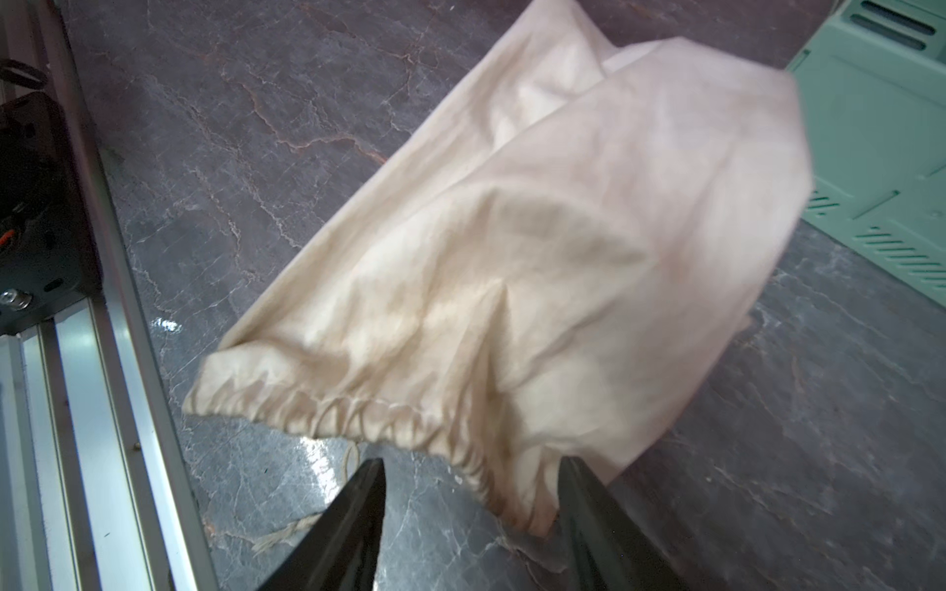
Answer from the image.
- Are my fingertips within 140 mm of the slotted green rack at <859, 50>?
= no
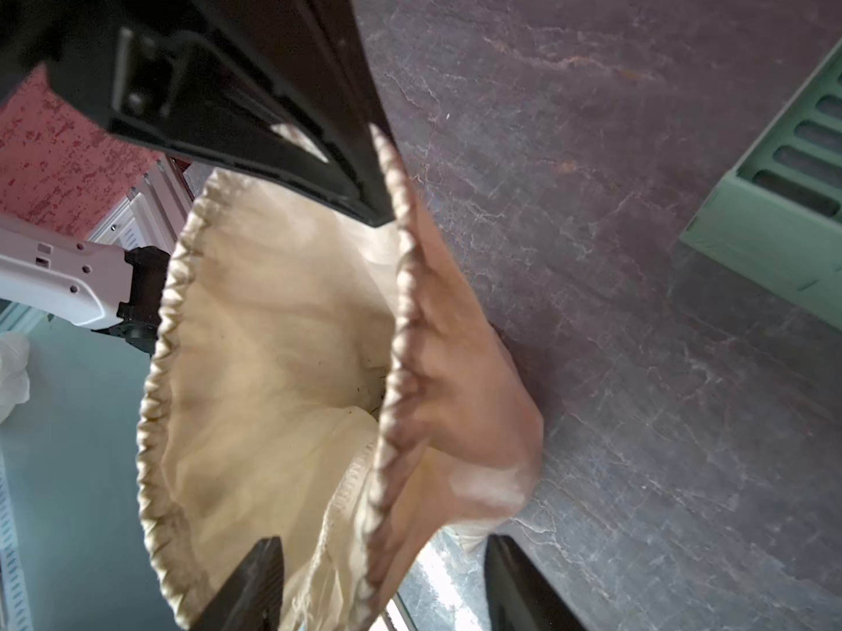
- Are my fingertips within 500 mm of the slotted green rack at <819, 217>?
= yes
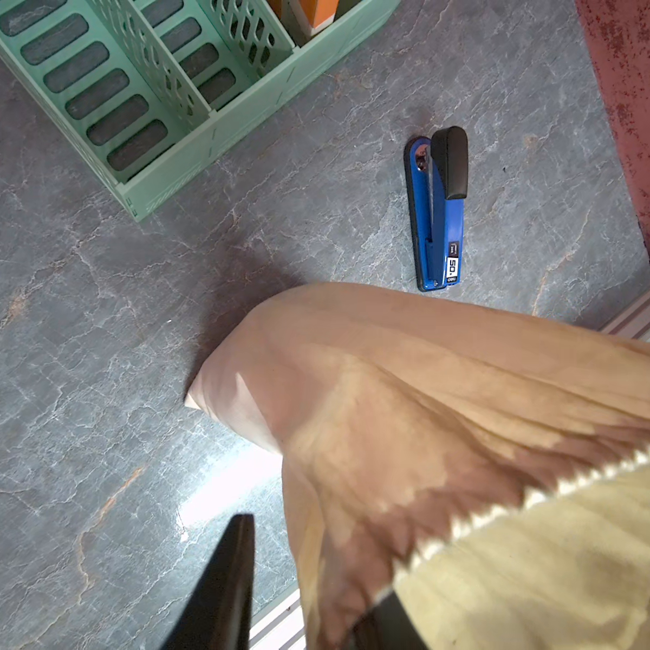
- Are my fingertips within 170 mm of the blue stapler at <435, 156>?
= no
